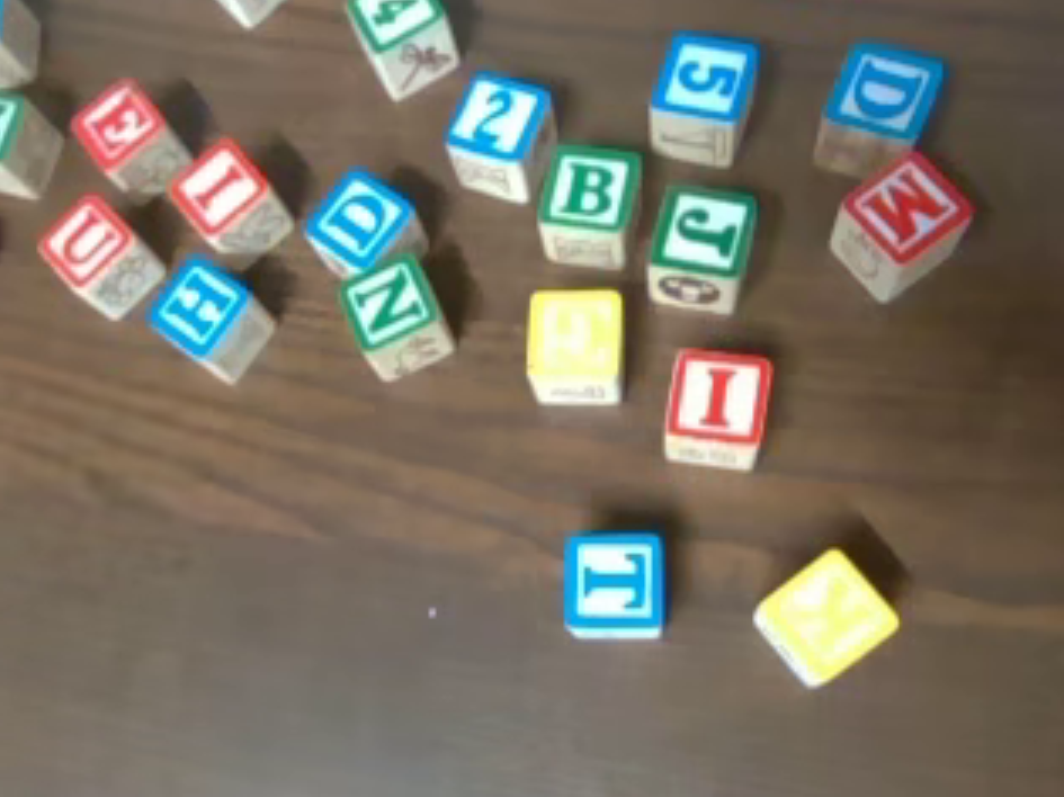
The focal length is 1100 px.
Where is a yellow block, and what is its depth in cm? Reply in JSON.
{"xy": [829, 619], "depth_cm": 32.8}
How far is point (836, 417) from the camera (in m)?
0.368
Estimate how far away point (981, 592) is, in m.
0.348
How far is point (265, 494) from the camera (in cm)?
41.0
